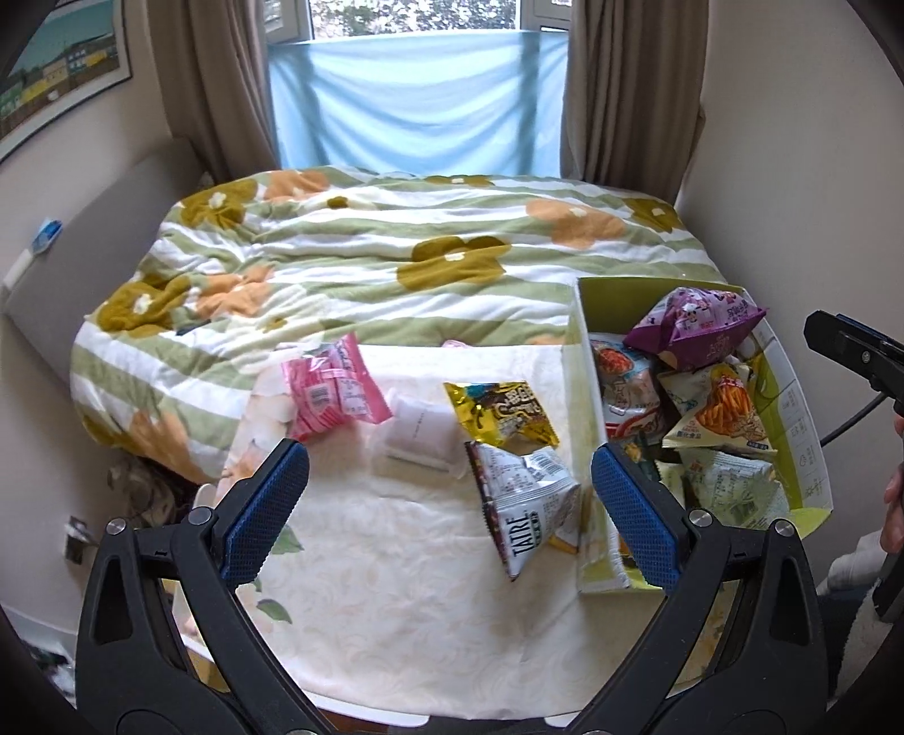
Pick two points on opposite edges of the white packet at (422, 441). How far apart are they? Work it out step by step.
Actual size ≈ 6.6 cm
Endpoints: (416, 463), (434, 403)
Size in the image = √((434 − 416)² + (463 − 403)²) = 63 px
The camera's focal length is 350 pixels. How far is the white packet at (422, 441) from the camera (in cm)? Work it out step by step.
Depth = focal length × actual size / size in the image = 350 × 6.6 / 63 = 36.7 cm
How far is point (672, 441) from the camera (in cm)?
25.7
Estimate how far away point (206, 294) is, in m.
0.81
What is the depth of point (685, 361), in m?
0.29
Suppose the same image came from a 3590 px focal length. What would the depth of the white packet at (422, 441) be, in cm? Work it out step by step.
Depth = focal length × actual size / size in the image = 3590 × 6.6 / 63 = 376.1 cm
